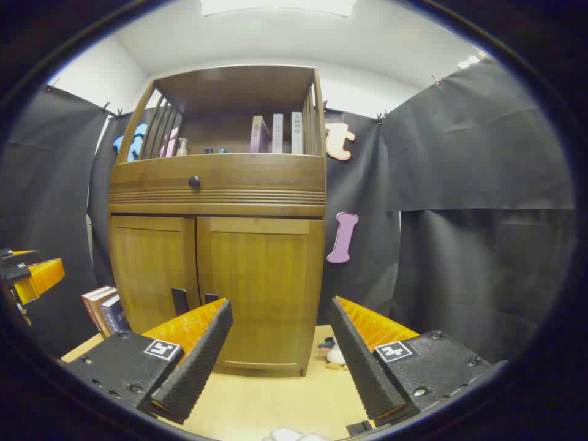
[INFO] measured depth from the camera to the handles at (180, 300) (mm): 353
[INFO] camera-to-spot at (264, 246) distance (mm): 386
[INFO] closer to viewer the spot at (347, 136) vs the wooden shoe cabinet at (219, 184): wooden shoe cabinet at (219, 184)
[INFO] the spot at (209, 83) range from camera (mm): 451
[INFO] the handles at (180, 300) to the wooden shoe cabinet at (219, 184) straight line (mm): 309
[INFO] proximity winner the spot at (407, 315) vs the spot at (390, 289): spot at (407, 315)
